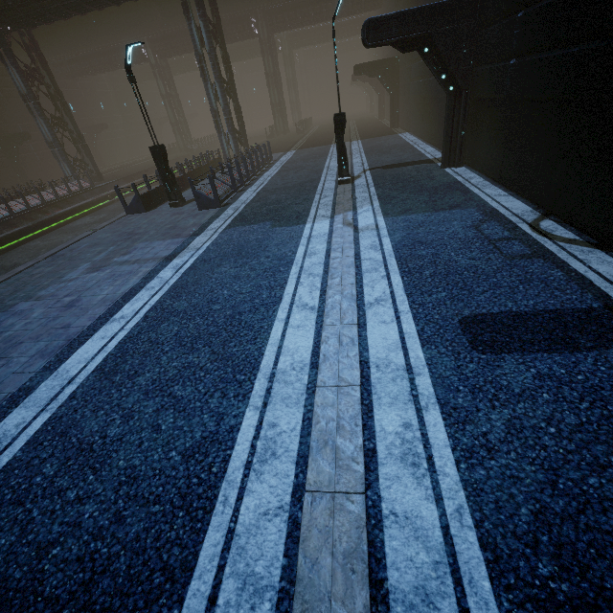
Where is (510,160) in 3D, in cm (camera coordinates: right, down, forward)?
(582, -417, 876)

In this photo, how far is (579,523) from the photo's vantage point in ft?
7.74

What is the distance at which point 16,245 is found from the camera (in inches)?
661

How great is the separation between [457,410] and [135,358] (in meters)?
4.71

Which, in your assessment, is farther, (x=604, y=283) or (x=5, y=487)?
(x=604, y=283)

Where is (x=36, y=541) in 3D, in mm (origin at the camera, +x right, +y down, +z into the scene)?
(-2515, 2194, 2859)

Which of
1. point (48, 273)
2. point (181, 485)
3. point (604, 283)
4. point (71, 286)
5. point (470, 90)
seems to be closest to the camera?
point (181, 485)

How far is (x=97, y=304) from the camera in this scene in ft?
22.5

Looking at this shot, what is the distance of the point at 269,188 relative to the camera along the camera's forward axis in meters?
14.2

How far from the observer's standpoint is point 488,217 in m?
7.48

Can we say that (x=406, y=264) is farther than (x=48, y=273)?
No

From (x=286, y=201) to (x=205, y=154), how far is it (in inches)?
467

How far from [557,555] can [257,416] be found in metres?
2.85

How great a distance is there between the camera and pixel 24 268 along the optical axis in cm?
1101

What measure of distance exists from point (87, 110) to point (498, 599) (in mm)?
58474

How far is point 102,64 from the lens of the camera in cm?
3684

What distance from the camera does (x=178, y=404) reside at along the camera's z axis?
400 cm

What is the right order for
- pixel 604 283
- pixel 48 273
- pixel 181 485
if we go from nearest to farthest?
pixel 181 485
pixel 604 283
pixel 48 273

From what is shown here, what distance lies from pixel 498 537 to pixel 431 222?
6.90 meters

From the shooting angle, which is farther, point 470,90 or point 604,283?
point 470,90

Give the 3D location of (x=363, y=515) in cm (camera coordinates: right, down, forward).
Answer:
(48, 178, 261)

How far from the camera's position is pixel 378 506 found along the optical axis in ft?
8.84

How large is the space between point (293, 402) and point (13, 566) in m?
2.88
